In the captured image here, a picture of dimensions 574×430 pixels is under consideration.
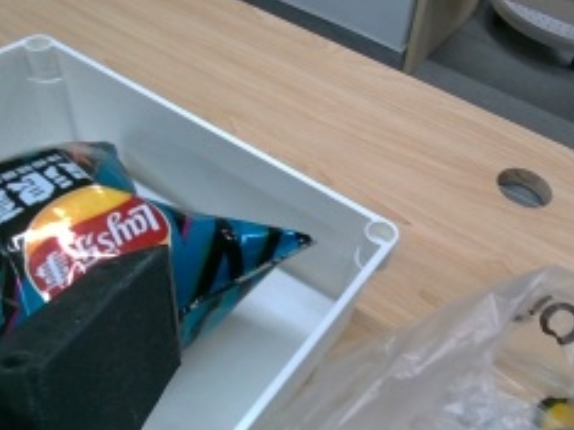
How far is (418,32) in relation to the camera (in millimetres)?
1539

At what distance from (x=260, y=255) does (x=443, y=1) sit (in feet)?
5.100

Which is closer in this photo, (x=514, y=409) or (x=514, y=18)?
(x=514, y=409)

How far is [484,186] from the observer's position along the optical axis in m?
0.437

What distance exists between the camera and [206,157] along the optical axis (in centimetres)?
35.8

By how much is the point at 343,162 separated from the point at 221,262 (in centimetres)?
21.3

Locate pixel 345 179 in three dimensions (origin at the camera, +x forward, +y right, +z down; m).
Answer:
(0.434, 0.049, -0.029)

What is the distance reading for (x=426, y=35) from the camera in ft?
5.273

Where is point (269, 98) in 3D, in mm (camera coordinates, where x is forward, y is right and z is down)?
(503, -14, -107)

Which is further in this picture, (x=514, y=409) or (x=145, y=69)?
(x=145, y=69)

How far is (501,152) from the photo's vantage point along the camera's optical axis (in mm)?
471

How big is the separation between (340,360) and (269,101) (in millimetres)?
289

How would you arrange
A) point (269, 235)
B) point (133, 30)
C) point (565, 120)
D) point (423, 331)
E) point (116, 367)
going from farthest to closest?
point (565, 120) > point (133, 30) > point (269, 235) > point (423, 331) > point (116, 367)

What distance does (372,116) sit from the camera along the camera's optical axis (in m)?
0.496

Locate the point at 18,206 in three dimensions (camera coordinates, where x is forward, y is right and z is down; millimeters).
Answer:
(246, -113, -3)

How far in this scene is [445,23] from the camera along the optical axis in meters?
1.719

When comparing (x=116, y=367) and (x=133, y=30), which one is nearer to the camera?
(x=116, y=367)

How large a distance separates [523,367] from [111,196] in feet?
0.846

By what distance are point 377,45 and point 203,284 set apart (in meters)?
1.506

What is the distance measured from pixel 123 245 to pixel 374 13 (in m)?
1.498

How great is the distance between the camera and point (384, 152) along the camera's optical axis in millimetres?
461

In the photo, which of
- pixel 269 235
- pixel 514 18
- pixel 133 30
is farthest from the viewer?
pixel 514 18

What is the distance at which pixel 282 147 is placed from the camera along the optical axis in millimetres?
458
